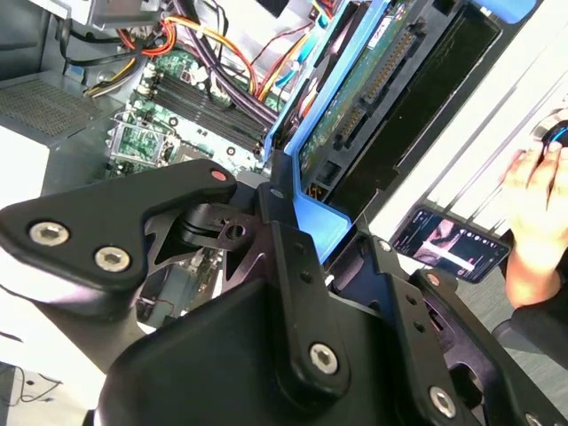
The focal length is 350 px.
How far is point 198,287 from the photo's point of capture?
458 mm

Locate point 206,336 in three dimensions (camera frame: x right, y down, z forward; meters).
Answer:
(-0.014, 0.023, 0.064)

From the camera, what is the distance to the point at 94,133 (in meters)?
0.361

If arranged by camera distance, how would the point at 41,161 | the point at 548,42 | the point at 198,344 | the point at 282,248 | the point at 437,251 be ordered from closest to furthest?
the point at 198,344
the point at 282,248
the point at 41,161
the point at 548,42
the point at 437,251

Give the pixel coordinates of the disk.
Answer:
(374, 89)

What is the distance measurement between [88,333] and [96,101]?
395 millimetres

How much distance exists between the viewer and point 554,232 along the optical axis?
0.426m

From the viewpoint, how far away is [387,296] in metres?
0.096

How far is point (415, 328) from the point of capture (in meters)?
0.084

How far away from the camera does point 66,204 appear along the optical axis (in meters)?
0.071

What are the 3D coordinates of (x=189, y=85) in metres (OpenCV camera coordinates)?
(-0.103, -0.138, 0.386)

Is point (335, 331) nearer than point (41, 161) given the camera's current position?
Yes

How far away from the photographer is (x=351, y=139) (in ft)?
0.439

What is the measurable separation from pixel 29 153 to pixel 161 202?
10.68 inches

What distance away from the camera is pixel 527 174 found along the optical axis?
0.418m

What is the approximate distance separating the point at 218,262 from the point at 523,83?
1.366 ft

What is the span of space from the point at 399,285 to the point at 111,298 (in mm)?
73

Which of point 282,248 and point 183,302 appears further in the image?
point 183,302
